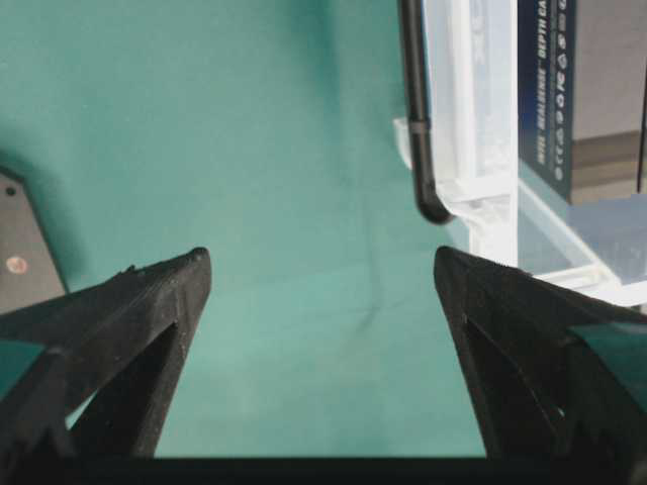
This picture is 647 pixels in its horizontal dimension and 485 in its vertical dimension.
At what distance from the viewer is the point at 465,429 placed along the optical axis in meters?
0.50

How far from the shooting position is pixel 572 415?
9.0cm

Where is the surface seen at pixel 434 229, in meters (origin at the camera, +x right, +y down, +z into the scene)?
(0.077, -0.005, 0.411)

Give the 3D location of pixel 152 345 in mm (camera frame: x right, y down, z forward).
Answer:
(-35, 24, 141)

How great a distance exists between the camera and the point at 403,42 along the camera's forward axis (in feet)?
0.86

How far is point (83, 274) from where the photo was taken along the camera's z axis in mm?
397

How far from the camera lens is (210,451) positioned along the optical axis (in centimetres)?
47.8

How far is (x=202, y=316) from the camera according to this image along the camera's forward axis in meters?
0.42

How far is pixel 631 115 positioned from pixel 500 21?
0.353 feet

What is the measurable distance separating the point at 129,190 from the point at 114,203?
1.3 cm

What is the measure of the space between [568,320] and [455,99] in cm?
11.9

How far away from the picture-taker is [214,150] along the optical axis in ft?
1.21

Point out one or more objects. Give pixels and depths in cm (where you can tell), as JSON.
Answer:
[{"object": "box", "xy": [547, 92], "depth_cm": 28.0}, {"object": "black cable", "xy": [414, 111]}]

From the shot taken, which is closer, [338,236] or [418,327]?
[338,236]

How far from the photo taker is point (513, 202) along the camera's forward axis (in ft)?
0.74

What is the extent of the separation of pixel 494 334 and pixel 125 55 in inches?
11.11

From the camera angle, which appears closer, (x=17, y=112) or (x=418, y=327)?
(x=17, y=112)

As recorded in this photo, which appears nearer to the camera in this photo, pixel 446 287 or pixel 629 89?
pixel 446 287
